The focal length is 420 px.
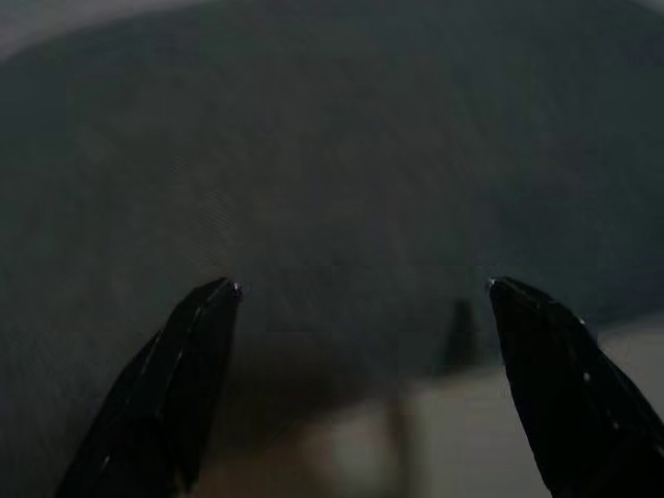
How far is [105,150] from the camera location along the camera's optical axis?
15.7cm

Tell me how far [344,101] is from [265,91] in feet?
0.11

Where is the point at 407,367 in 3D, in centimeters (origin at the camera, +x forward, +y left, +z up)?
(12.1, -2.0, -3.4)

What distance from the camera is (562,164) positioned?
5.84 inches

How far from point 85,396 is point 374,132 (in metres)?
0.12

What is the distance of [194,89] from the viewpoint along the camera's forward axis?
0.18m

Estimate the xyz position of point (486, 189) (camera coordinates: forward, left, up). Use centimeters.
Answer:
(14.4, -5.1, 2.0)

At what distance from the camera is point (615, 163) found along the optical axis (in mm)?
147

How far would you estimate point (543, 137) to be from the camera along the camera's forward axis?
0.507 feet

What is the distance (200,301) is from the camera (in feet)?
0.29

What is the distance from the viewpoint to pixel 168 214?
14.0cm

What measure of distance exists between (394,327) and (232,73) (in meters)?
0.13

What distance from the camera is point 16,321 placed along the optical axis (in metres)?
0.12

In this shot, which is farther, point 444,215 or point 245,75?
point 245,75

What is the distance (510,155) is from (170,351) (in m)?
0.13

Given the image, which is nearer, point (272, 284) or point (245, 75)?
point (272, 284)

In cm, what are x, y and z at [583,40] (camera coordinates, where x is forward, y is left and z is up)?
(18.9, -11.1, 9.3)

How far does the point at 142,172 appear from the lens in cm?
15.1

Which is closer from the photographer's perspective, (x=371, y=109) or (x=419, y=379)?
(x=419, y=379)

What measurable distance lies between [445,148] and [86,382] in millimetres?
135

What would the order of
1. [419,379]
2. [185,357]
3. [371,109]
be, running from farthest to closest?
[371,109], [419,379], [185,357]

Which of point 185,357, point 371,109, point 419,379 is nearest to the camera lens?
point 185,357

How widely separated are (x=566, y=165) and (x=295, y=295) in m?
0.10
